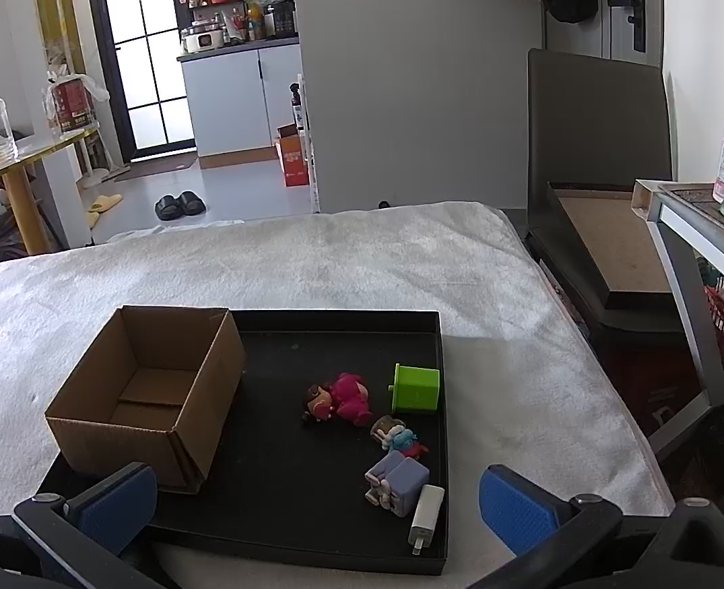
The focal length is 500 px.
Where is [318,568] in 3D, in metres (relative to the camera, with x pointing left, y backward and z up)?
(0.034, -0.391, -0.238)

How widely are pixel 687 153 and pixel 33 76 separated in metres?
2.289

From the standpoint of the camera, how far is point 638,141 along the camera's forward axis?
1027mm

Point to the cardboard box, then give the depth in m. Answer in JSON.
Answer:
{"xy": [149, 395], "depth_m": 0.563}

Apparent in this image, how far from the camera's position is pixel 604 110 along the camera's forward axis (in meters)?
1.008

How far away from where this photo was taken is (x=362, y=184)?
1978mm

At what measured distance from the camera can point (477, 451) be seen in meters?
0.491

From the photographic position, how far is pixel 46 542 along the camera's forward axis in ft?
0.197

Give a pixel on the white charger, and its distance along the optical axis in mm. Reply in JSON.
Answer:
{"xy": [426, 511], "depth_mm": 395}

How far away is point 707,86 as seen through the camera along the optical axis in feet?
2.784

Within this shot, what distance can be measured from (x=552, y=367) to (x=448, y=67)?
58.71 inches

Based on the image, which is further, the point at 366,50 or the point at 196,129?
the point at 196,129

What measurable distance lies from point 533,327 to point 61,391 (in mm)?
586

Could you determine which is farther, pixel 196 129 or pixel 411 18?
pixel 196 129

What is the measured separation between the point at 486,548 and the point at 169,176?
3.107 m

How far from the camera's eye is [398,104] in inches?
71.33

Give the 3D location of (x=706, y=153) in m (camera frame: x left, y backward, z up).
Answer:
(-0.789, -0.916, 0.340)

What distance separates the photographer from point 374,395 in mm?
570

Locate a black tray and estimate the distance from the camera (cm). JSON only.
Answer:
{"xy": [337, 321], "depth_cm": 66.7}

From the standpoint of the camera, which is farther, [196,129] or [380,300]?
[196,129]
